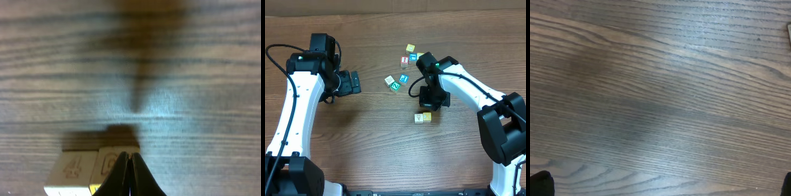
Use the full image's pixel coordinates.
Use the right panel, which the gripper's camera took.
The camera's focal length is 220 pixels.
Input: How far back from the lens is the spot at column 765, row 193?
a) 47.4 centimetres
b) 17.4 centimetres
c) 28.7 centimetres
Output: c
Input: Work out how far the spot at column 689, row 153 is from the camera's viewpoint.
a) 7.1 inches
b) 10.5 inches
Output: b
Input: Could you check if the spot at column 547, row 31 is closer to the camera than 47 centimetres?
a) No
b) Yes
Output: b
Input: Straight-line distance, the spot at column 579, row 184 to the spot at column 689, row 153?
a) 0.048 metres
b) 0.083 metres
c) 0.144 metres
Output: c
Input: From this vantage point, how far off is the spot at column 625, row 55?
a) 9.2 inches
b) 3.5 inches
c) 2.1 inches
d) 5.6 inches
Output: a
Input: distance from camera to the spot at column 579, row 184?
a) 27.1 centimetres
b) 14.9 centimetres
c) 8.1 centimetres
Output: a
